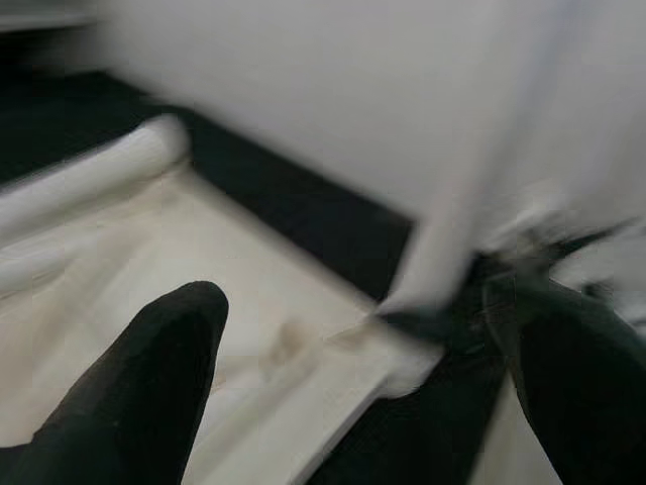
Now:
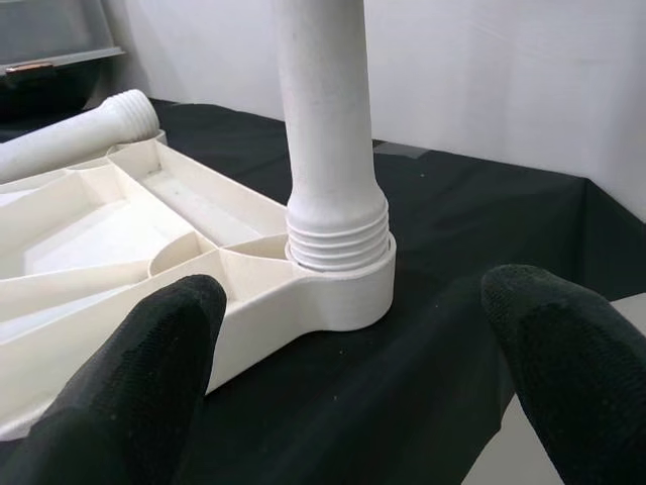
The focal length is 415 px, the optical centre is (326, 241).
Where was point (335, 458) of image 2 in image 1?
out of view
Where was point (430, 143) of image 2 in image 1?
[377, 182]
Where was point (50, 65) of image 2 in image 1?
out of view
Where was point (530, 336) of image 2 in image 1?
on the gripper
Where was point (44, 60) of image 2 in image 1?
out of view
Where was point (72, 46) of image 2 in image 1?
out of view
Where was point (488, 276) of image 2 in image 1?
on the gripper
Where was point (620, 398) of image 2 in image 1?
on the gripper
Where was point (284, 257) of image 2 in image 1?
[334, 345]
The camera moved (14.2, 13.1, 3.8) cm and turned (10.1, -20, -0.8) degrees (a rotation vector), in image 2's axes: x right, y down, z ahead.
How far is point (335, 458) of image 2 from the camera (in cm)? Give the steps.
Same point in image 1: out of view, so can't triangulate
Depth ≈ 18.2 cm
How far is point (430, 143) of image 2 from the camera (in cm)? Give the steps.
Same point in image 1: (377, 182)
Lens distortion: small
Without the rotation = (377, 182) rotated by (-10.1, 20, 0.8) degrees = (537, 256)
Parallax in y = 256 - 143 = 113 px
Pixels from centre = 256 - 241 = 15 px
Depth = (focal length × move down - pixels from centre × move ahead) / parallax = (415 × 13.1 - 15 × 3.8) / 113 = (5436.5 - 57) / 113 = 5379.5 / 113 = 47.6 cm
